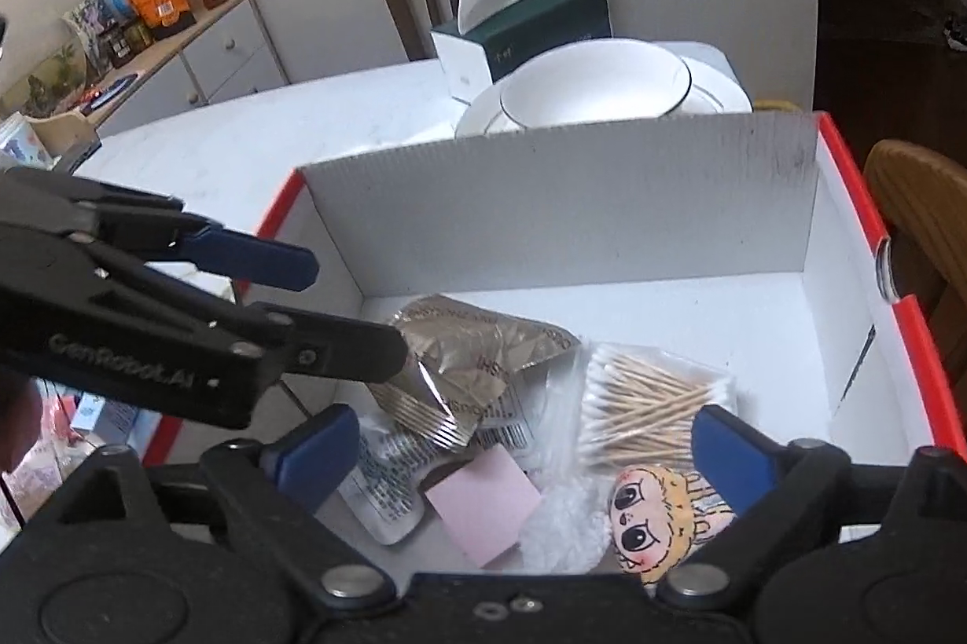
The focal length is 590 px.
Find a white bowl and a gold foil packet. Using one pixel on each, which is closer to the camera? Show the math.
White bowl: pixel (590, 81), depth ≈ 37.1 cm
Gold foil packet: pixel (468, 350), depth ≈ 27.3 cm
Depths: 27.3 < 37.1
Closer: gold foil packet
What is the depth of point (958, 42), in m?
1.804
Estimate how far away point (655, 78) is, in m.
0.349
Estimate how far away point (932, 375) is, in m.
0.147
